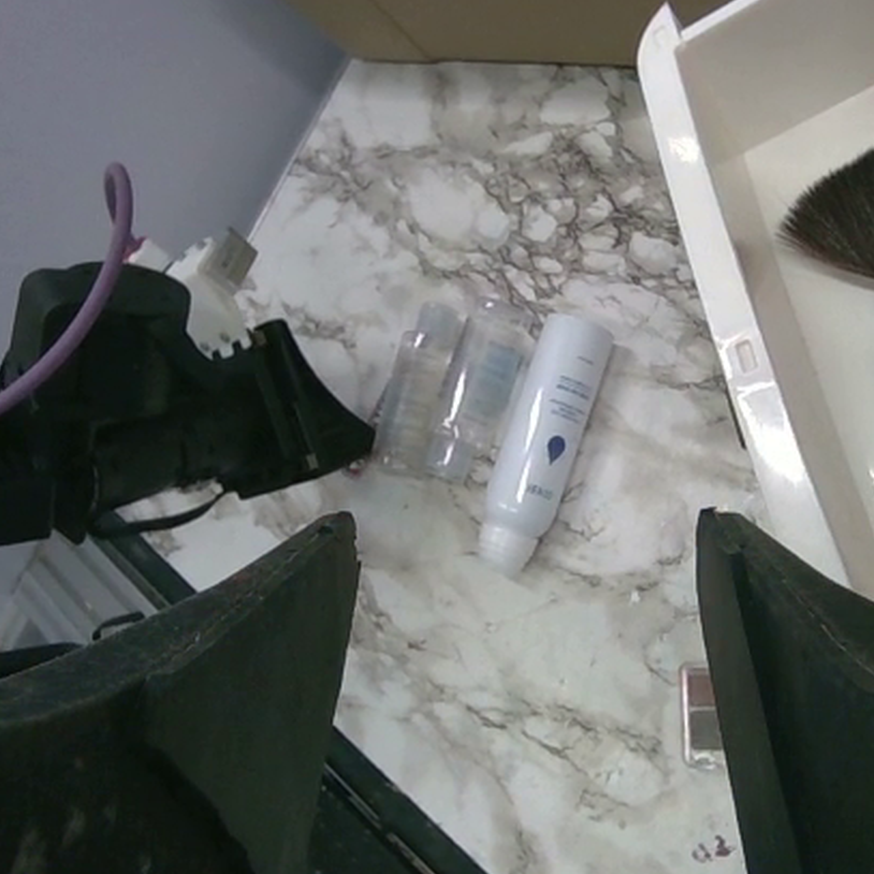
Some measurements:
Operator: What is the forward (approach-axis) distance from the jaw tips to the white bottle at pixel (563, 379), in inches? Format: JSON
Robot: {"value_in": 10.1}
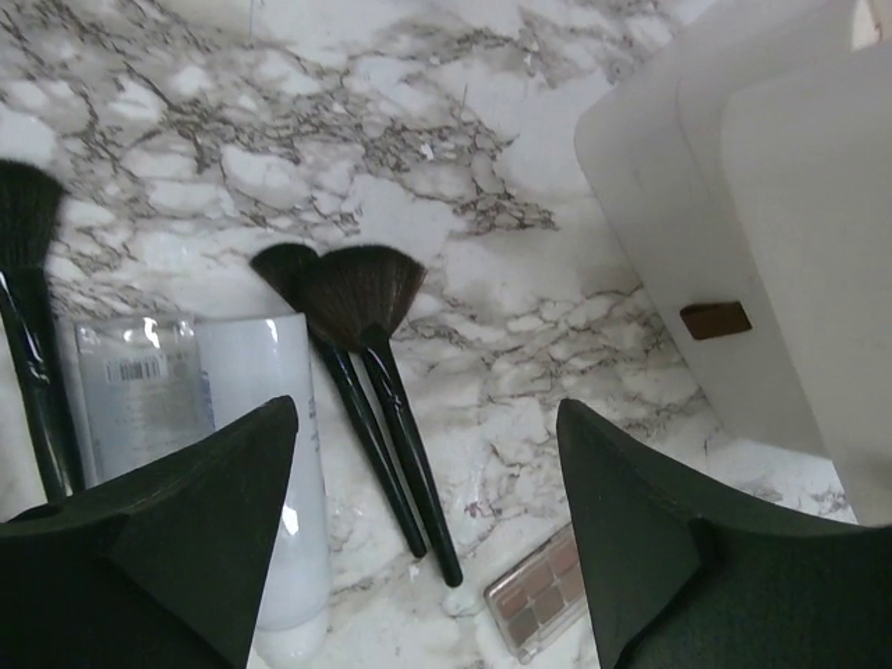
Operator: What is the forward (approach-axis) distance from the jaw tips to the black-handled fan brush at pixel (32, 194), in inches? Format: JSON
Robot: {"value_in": 3.6}
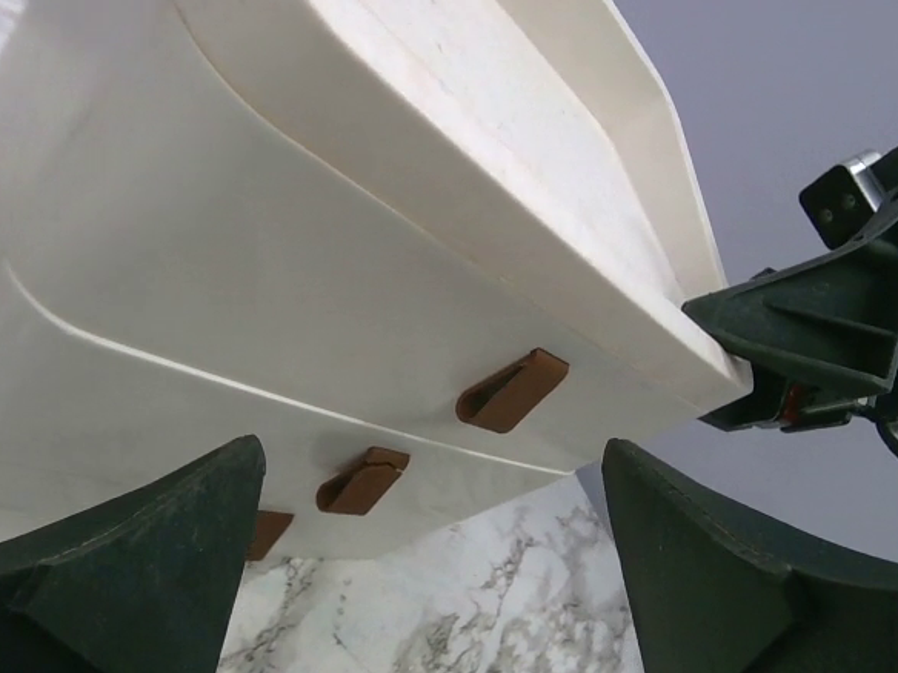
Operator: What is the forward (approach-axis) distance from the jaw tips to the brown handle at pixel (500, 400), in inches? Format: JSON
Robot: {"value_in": 1.6}
